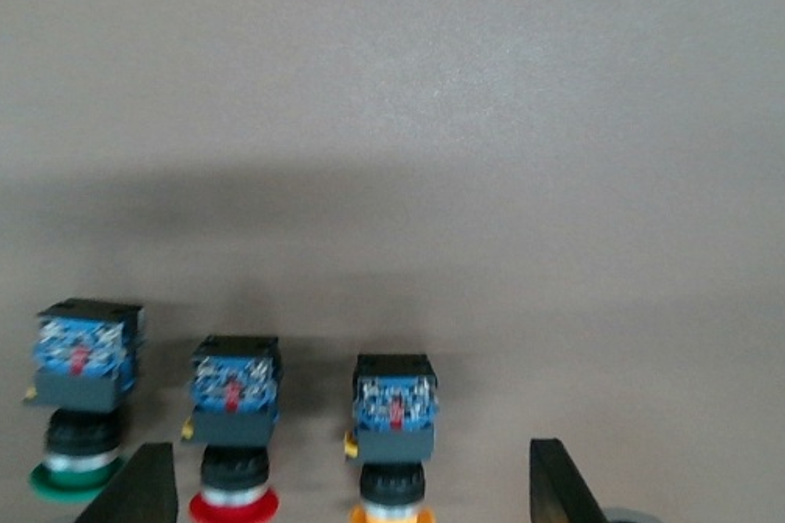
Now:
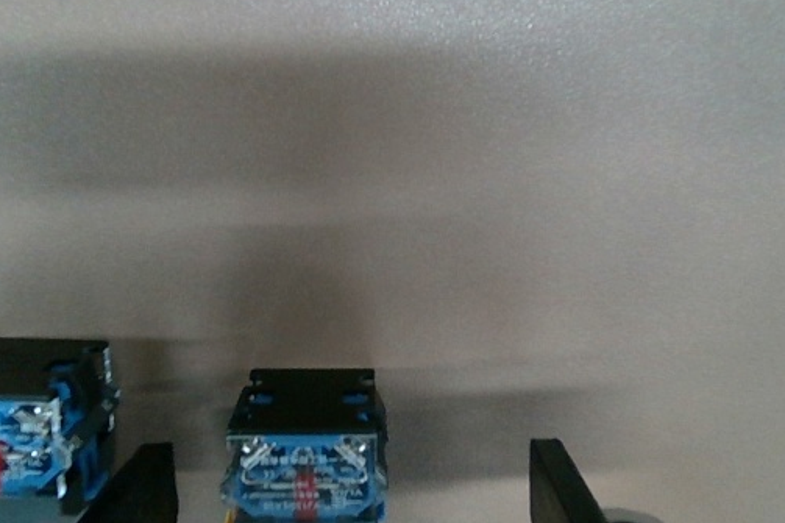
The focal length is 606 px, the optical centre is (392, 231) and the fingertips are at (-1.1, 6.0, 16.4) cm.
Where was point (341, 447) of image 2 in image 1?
[416, 386]
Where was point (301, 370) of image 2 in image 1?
[386, 352]
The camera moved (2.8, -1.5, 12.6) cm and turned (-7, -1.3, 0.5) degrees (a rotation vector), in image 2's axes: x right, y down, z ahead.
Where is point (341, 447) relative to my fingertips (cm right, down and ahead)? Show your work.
In image 1: (416, 386)
Lens distortion: small
With the camera's turn undone = (416, 386) rotated by (7, 1.3, -0.5) degrees = (430, 309)
Disparity in y = 309 - 447 = -138 px
Pixels from centre = 309 - 231 = 78 px
Depth = (focal length * move down - pixels from centre * move ahead) / disparity = (606 * (-1.5) - 78 * 12.6) / (-138) = (-909 - 982.8) / (-138) = -1891.8 / (-138) = 13.7 cm
Right of the camera = (x - centre x) * depth / focal length = (341 - 392) * 13.7 / 606 = -1.2 cm
Down from the camera = (y - centre y) * depth / focal length = (447 - 231) * 13.7 / 606 = 4.9 cm
Offset = (right, down, depth) - fingertips = (-1.2, 4.9, 13.7) - (-1.1, 6.0, 16.4) = (-0.1, -1.1, -2.7) cm
Between the fingers? maybe
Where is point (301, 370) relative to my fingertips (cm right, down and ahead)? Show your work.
In image 1: (386, 352)
Lens distortion: small
With the camera's turn undone = (386, 352) rotated by (7, 1.3, -0.5) degrees = (400, 276)
Disparity in x = 400 - 301 = 99 px
Pixels from centre = 400 - 392 = 8 px
Depth = (focal length * move right - pixels from centre * move ahead) / disparity = (606 * 2.8 - 8 * 12.6) / 99 = (1696.8 - 100.8) / 99 = 1596 / 99 = 16.1 cm
Right of the camera = (x - centre x) * depth / focal length = (301 - 392) * 16.1 / 606 = -2.4 cm
Down from the camera = (y - centre y) * depth / focal length = (370 - 231) * 16.1 / 606 = 3.7 cm
Offset = (right, down, depth) - fingertips = (-2.4, 3.7, 16.1) - (-1.1, 6.0, 16.4) = (-1.3, -2.3, -0.3) cm
Between the fingers? no
